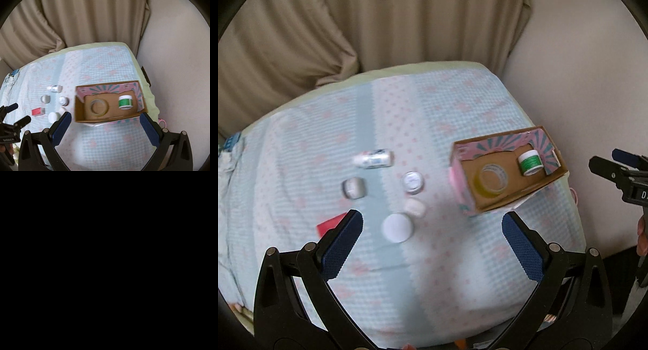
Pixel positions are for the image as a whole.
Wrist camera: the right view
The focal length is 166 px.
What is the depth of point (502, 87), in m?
0.687
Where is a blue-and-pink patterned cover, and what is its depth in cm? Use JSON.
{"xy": [433, 107], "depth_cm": 60.3}
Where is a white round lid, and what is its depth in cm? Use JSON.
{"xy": [397, 227], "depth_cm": 38.8}
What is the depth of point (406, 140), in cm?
52.9
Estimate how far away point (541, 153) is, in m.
0.486
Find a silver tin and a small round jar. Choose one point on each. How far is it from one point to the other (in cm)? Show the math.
Silver tin: pixel (354, 187), depth ≈ 41.3 cm
Small round jar: pixel (413, 182), depth ≈ 44.7 cm
Difference in the image plane ≈ 16.2 cm
Depth difference = 44.7 - 41.3 = 3.4 cm
Total distance = √(difference in the image plane² + depth difference²) = √(16.2² + 3.4²) = 16.6 cm
